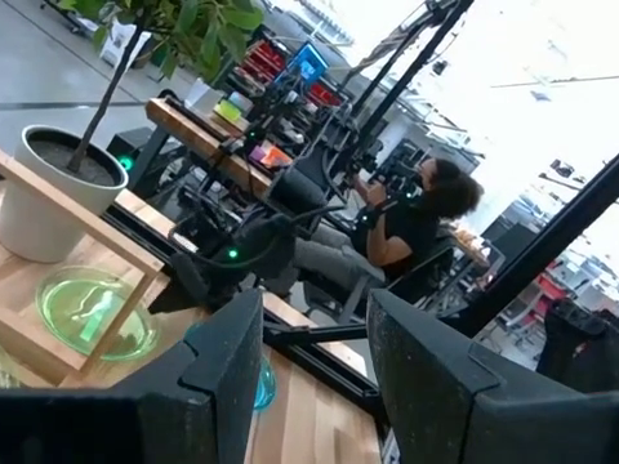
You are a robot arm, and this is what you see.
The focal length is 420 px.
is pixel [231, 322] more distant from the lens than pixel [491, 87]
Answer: No
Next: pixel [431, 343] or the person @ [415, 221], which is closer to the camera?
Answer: Pixel [431, 343]
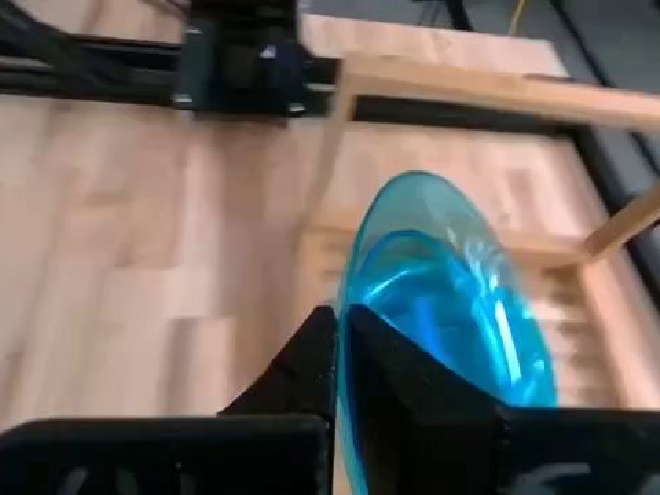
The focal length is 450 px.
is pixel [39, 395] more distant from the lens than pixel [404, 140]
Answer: No
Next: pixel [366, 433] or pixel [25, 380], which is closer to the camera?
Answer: Pixel [366, 433]
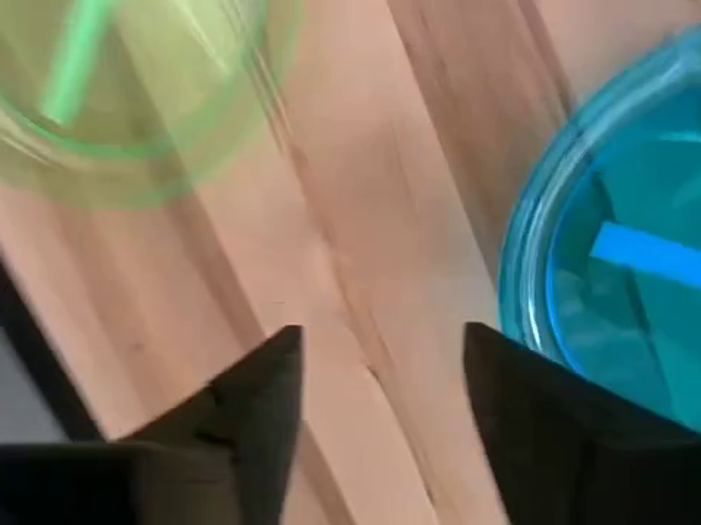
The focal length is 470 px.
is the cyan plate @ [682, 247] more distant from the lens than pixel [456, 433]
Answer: No
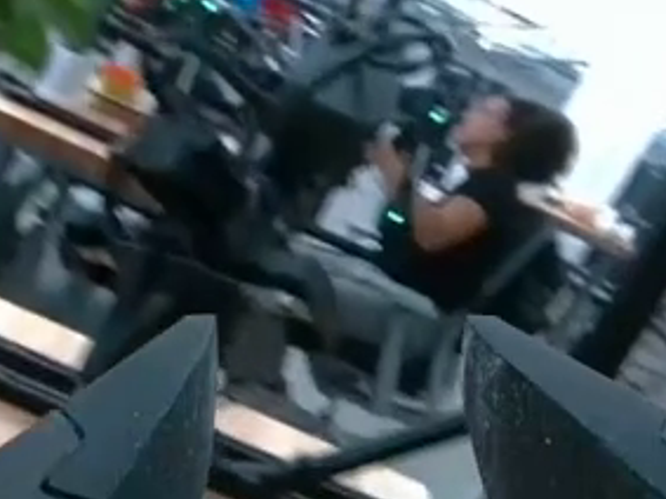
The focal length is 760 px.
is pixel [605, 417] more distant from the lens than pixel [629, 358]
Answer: No
